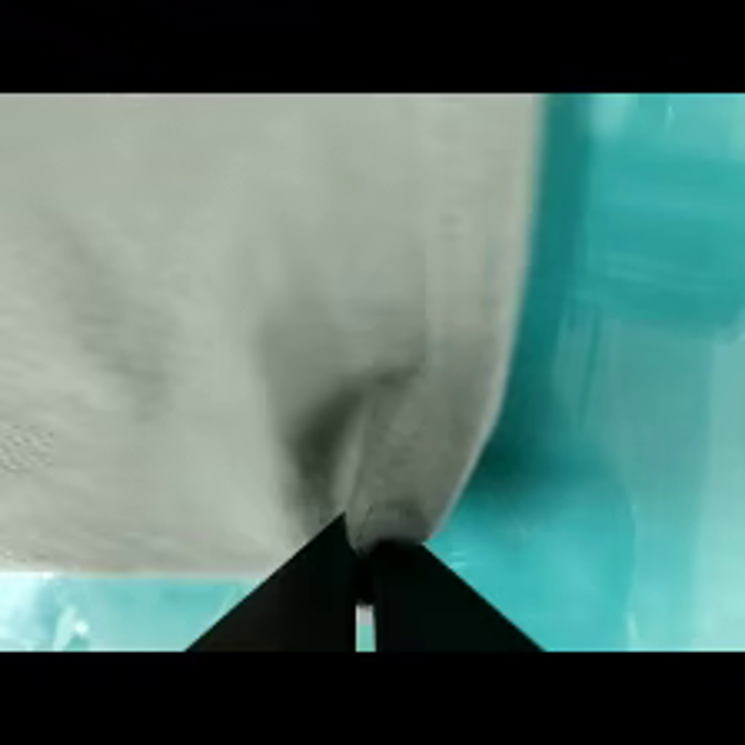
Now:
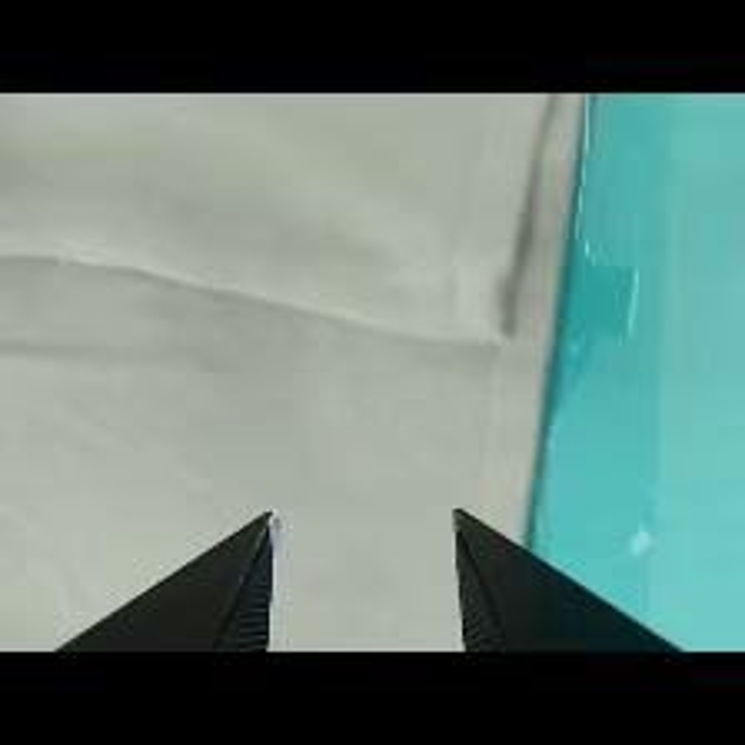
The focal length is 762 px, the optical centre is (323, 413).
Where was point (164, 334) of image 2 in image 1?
out of view
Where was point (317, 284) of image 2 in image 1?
out of view
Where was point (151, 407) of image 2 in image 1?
out of view
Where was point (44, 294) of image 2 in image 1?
out of view
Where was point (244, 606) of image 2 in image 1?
on the gripper
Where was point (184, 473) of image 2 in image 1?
out of view
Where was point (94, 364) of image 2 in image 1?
out of view
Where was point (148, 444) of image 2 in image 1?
out of view
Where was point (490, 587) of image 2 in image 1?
on the gripper
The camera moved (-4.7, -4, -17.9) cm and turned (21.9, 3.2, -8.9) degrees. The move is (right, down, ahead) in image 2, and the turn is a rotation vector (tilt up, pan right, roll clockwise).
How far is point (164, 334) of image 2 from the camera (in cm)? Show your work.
Match in image 1: out of view, so can't triangulate
Depth by eye: about 28.9 cm
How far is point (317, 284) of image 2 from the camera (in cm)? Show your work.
Match in image 1: out of view, so can't triangulate
Depth by eye: about 27.6 cm
